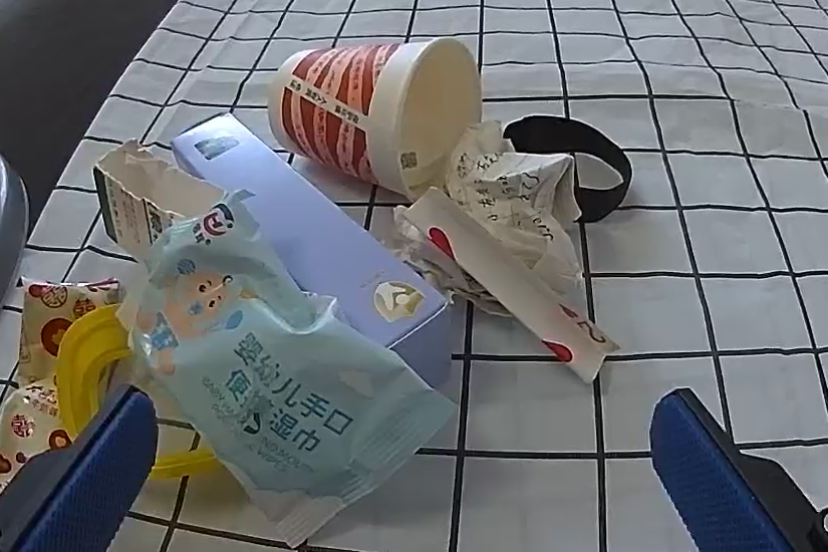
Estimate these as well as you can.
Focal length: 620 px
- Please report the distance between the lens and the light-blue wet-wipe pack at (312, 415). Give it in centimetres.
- 15.9 centimetres
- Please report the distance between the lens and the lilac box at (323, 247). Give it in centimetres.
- 20.5 centimetres
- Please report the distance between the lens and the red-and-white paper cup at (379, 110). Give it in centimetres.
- 23.7 centimetres
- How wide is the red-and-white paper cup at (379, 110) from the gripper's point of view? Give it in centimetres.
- 6.1 centimetres
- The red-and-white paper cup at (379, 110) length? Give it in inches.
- 3.7 inches
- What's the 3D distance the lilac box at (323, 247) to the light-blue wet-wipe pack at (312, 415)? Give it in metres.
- 0.064 metres
